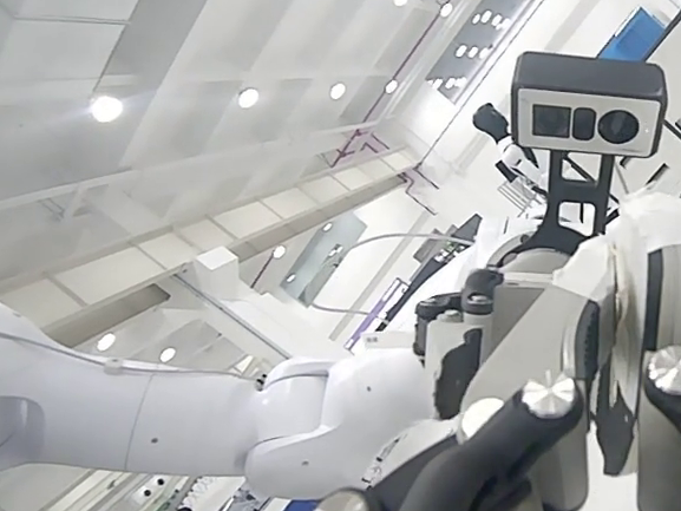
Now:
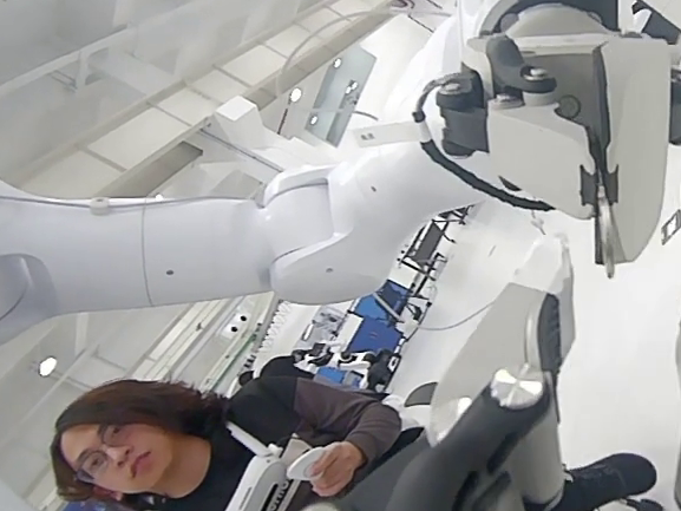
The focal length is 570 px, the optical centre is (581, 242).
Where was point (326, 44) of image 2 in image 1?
[321, 208]
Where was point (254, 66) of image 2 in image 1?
[245, 221]
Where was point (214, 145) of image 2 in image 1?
[183, 291]
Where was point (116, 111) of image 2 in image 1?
[98, 242]
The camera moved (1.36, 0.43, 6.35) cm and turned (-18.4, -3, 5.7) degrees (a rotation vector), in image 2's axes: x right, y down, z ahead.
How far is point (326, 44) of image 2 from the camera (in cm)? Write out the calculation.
Match in image 1: (321, 208)
Lens distortion: small
Corrected for the turn = (321, 208) rotated by (18.4, 3, -5.7) degrees = (329, 44)
Disparity in x = 329 − 326 = 3 px, too small to triangulate
Depth ≈ 587.4 cm
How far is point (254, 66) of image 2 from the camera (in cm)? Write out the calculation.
Match in image 1: (245, 221)
Lens distortion: too large to triangulate
Depth ≈ 548.1 cm
